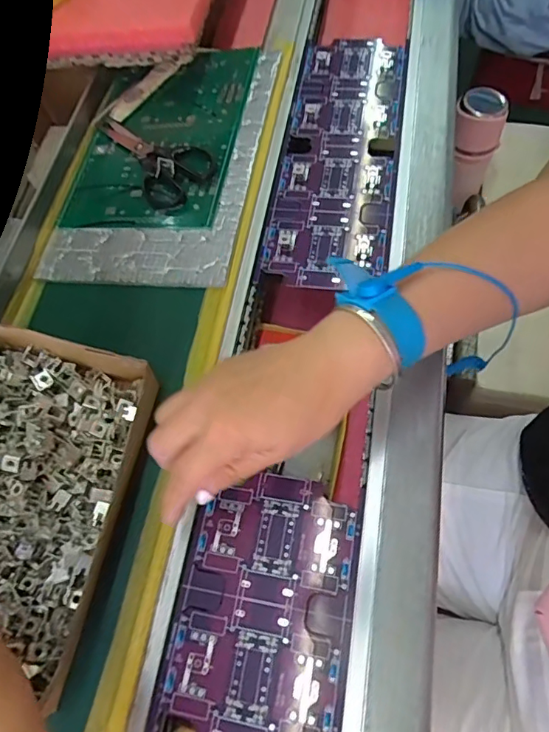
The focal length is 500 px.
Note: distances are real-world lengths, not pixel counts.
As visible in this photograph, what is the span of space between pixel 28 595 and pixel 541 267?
384 millimetres

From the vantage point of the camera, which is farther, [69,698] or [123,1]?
[123,1]

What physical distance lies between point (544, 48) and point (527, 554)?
0.893m

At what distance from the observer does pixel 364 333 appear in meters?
0.276

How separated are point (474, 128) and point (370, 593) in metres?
0.538

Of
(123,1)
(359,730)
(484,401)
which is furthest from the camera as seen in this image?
(484,401)

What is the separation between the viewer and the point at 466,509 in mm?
467

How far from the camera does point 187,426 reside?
10.88 inches

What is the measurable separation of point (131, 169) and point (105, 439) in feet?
0.912

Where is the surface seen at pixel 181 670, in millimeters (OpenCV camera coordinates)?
(-57, 189, 311)

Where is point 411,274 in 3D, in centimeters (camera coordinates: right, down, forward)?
(7.9, -5.3, 29.1)

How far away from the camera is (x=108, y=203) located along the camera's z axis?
1.547ft

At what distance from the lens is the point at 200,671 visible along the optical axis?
12.19 inches

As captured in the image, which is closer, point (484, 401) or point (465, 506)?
point (465, 506)

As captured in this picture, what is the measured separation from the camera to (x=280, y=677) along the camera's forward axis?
304mm

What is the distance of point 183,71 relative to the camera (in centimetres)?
53.5

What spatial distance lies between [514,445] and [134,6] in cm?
57.2

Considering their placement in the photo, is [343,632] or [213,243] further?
[213,243]

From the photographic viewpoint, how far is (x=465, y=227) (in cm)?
34.1

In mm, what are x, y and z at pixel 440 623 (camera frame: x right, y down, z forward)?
(169, 261, 509)

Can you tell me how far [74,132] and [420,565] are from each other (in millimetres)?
520

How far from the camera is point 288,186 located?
472 millimetres

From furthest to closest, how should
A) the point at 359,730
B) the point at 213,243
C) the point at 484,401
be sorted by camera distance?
the point at 484,401, the point at 213,243, the point at 359,730
